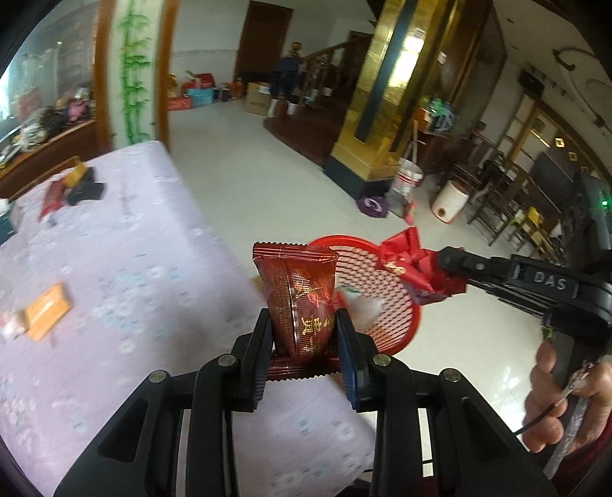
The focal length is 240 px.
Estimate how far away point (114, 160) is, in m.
0.451
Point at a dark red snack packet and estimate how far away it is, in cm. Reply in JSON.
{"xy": [298, 275], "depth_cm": 11.1}
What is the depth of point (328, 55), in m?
2.125
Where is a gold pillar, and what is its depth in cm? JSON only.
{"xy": [381, 102], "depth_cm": 141.2}
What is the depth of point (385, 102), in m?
1.385
